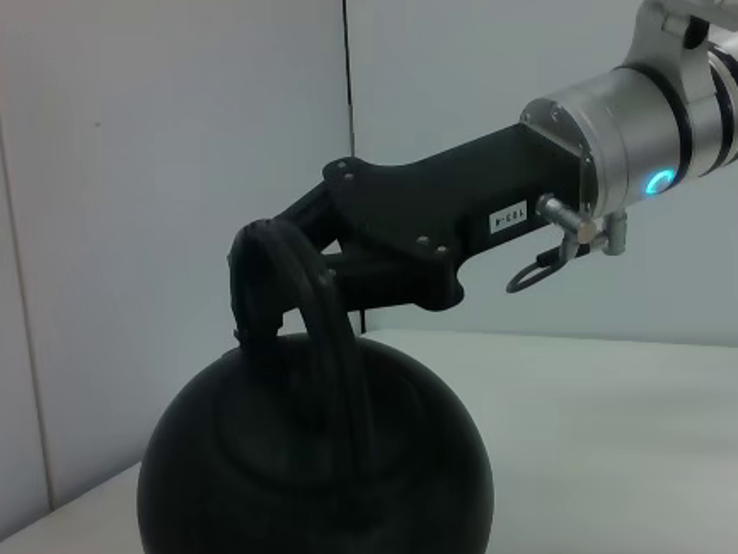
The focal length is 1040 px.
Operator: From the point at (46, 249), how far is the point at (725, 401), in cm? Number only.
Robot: 45.0
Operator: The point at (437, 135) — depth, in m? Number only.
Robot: 0.907
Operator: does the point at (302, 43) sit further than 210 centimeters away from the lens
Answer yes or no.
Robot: No.
